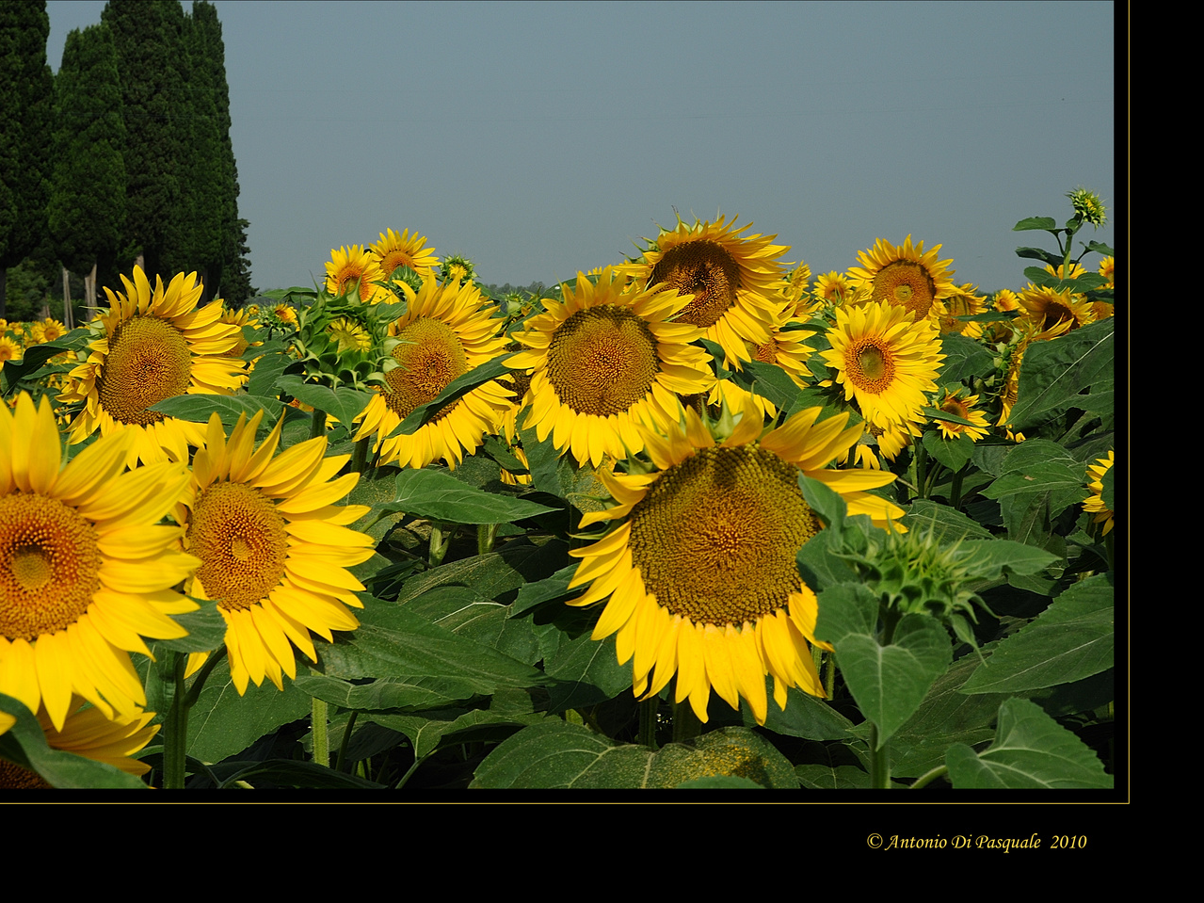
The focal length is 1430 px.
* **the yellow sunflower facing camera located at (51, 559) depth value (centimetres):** 104
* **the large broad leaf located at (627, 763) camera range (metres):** 1.09
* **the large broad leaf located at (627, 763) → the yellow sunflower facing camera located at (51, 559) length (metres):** 0.45
